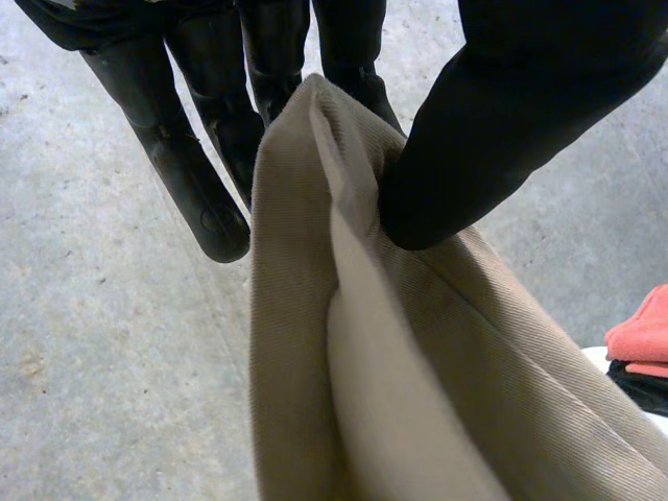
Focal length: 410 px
<question>Tell which is farther away: point x=426, y=43 or point x=610, y=161.</question>
<answer>point x=610, y=161</answer>
<question>For this image, determine the depth of point x=132, y=432. I need it in centimeters.</question>
<answer>roughly 56.3 centimetres</answer>
<question>Check which of point x=574, y=318 and point x=82, y=210 is farther from the camera.</question>
<answer>point x=574, y=318</answer>
<question>I'd like the distance from the camera to point x=65, y=406. I need it in centimeters.</question>
<answer>roughly 54.2 centimetres</answer>
<question>Range to point x=3, y=171? I need it in centimeters.</question>
<answer>roughly 57.7 centimetres</answer>
